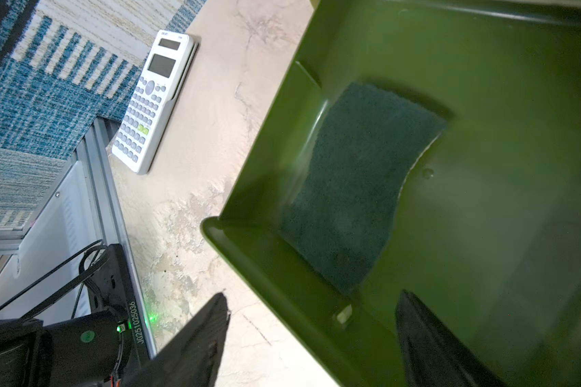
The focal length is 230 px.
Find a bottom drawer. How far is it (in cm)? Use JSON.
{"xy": [272, 134], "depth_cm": 16.7}
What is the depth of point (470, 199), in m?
0.136
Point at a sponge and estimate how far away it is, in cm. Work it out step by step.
Location: (358, 187)
Endpoints: (311, 266), (398, 95)
Span in pixels = √((398 - 311)² + (266 - 95)²) = 192 px
Physical span ≈ 12.4 cm
Depth = focal length × physical span / span in pixels = 230 × 12.4 / 192 = 14.9 cm
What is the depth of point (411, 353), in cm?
8.7
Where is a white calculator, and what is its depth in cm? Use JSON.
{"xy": [154, 101], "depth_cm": 28.7}
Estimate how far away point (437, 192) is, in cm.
14.4
